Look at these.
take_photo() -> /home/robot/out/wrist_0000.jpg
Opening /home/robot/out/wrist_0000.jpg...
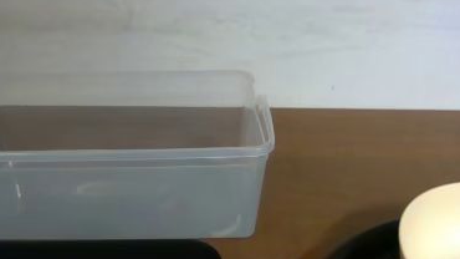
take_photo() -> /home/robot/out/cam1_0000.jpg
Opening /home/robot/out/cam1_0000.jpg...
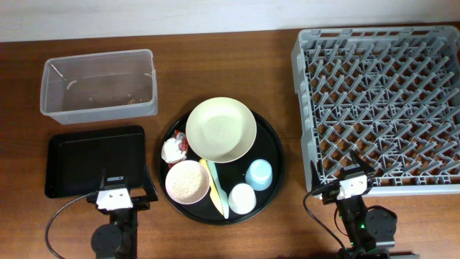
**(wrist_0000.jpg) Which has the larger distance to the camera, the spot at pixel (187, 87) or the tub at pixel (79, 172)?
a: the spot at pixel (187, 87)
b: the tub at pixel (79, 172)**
a

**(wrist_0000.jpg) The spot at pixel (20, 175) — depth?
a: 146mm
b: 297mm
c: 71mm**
b

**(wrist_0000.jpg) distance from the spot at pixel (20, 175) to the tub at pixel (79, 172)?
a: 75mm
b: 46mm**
b

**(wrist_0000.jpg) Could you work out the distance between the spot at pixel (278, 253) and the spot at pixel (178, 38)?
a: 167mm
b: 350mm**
b

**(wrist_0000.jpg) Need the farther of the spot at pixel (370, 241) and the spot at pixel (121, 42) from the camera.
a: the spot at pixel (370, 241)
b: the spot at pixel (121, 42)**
b

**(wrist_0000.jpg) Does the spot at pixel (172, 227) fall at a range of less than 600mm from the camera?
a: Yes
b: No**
a

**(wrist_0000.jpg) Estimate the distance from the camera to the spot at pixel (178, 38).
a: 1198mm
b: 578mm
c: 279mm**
b

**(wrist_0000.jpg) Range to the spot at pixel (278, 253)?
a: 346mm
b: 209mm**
a

